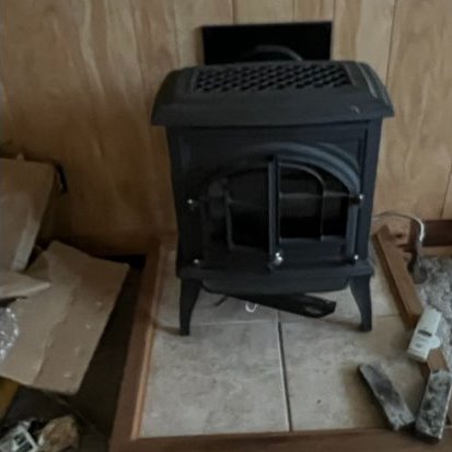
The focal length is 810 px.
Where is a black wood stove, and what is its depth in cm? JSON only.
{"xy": [275, 180], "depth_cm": 198.4}
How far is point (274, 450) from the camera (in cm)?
198.2
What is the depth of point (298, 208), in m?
2.090
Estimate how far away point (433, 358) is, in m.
2.172
